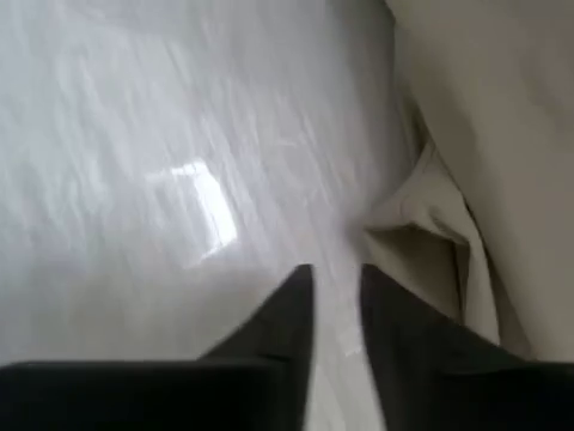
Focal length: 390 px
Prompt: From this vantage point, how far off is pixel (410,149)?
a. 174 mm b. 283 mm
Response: a

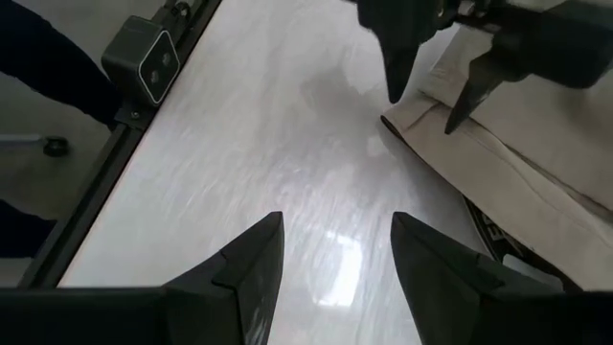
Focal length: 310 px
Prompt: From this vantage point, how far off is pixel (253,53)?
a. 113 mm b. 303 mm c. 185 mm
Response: b

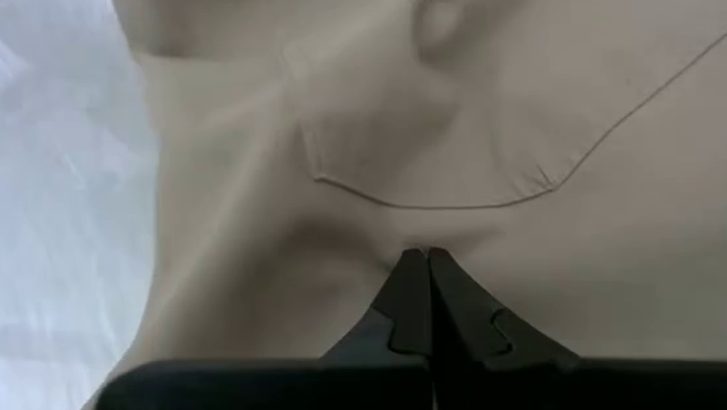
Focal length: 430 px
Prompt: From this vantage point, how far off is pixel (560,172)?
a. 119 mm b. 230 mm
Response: a

